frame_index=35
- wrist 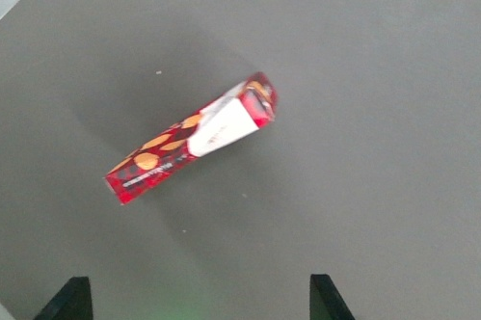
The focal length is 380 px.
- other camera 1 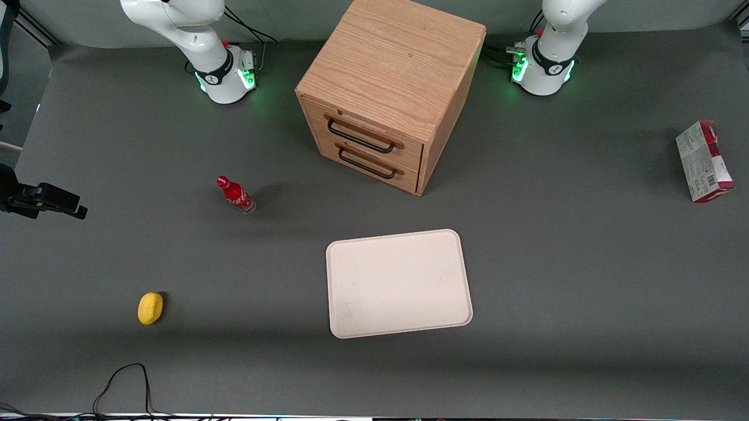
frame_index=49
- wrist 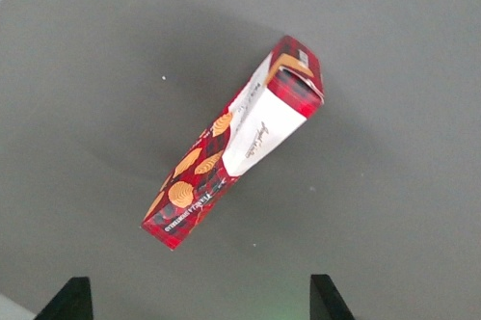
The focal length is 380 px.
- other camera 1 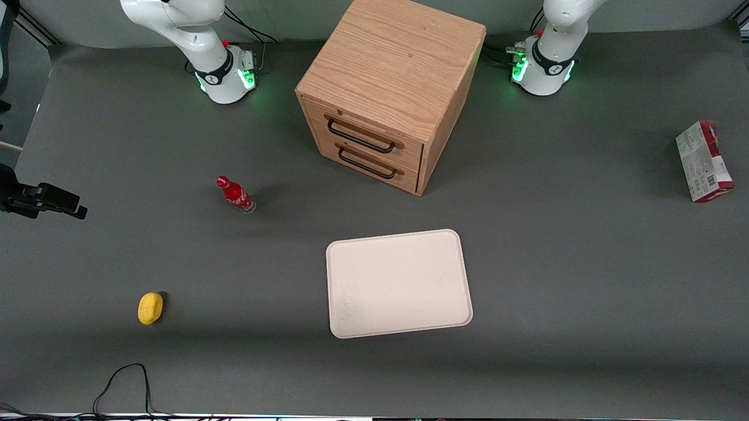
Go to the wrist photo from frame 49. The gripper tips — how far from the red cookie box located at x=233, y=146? 150 mm
